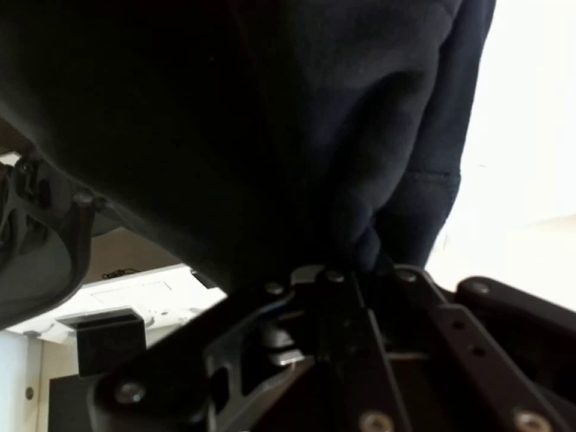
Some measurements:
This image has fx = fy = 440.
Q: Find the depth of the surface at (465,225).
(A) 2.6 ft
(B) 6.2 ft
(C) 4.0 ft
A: (B)
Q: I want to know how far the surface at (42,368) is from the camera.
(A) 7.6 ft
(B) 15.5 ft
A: (A)
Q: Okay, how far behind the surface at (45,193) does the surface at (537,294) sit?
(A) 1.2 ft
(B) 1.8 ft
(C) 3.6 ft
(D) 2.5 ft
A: (D)
